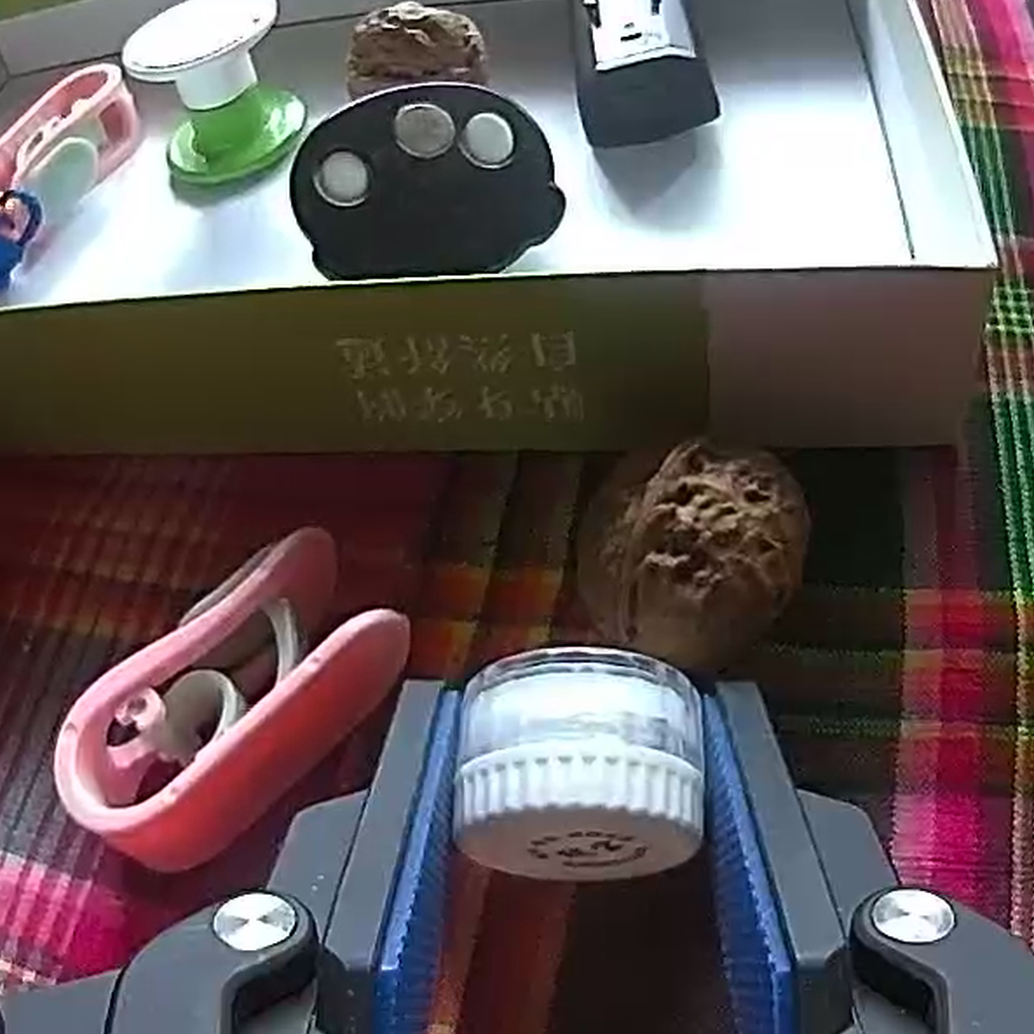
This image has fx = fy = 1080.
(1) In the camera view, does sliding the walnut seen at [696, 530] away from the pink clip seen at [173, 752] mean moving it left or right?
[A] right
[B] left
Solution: [A]
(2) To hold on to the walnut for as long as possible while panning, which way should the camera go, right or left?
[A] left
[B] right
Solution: [B]
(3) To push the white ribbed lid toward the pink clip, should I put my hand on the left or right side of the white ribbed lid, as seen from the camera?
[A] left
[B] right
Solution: [B]
